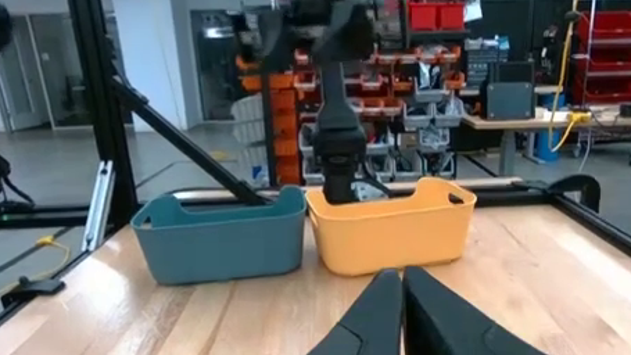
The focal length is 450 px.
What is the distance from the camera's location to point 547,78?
3625 millimetres

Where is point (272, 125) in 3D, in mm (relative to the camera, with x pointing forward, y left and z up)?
(2836, 258, 317)

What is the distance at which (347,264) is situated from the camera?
54.8 centimetres

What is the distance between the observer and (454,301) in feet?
0.26

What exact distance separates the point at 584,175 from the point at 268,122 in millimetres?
2243

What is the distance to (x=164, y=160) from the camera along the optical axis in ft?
14.96

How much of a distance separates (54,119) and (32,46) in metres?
0.80

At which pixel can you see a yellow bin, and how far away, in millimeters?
[391,233], 533 millimeters

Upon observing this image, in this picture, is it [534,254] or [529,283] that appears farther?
[534,254]

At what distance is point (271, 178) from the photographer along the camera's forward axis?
2.96 meters

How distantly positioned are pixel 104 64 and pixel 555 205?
0.76 meters

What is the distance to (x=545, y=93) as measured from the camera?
3.11 metres

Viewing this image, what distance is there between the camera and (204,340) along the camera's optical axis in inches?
16.86

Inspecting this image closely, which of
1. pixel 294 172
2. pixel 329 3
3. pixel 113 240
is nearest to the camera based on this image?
pixel 329 3

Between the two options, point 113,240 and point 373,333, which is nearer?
point 373,333

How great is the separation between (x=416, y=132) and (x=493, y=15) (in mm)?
2568

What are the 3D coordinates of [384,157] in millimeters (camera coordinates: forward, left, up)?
(2437, -382, 108)

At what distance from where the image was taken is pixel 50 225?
82.1 cm
